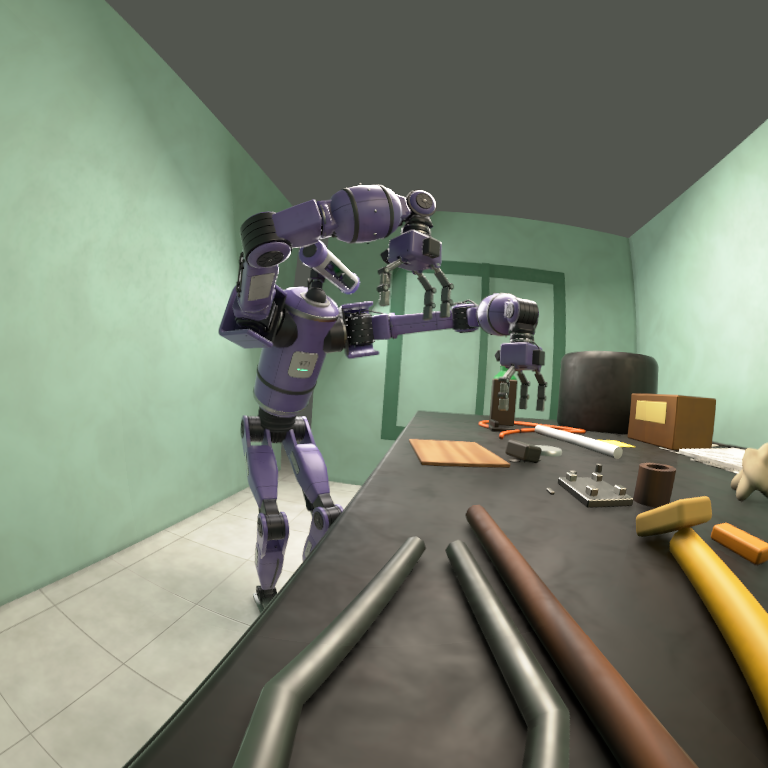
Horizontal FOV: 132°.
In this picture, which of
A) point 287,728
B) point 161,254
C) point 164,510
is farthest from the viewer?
point 164,510

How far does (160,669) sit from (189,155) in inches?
95.14

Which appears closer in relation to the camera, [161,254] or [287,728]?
[287,728]

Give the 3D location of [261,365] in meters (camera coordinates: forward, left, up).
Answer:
(1.101, 0.423, 0.064)

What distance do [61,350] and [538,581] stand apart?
1.610 meters

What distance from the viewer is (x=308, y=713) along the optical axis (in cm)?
10.5

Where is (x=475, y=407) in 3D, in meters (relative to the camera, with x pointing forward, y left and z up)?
(2.787, -0.783, -0.201)

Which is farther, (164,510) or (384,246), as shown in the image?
(384,246)

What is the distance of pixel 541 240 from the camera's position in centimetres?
269.7

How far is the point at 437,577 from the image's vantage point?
0.840ft

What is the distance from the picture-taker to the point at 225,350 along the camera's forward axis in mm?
2152

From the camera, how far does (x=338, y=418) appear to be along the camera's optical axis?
297.1 cm

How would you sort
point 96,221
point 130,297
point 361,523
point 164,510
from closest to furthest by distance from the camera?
point 361,523, point 96,221, point 130,297, point 164,510

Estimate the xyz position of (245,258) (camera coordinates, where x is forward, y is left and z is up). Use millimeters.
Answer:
(582, 269, 244)

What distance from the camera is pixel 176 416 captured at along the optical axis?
1687 millimetres

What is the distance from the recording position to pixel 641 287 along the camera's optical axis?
7.912 ft

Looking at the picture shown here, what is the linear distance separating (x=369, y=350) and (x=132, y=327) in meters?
1.197

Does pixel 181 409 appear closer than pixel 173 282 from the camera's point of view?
No

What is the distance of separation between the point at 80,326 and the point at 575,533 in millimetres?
1708

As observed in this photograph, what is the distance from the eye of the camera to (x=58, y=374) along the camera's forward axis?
2.935ft

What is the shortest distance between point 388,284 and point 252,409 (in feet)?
7.459

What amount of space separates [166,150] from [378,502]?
2000 mm

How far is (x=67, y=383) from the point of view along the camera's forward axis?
3.098 ft
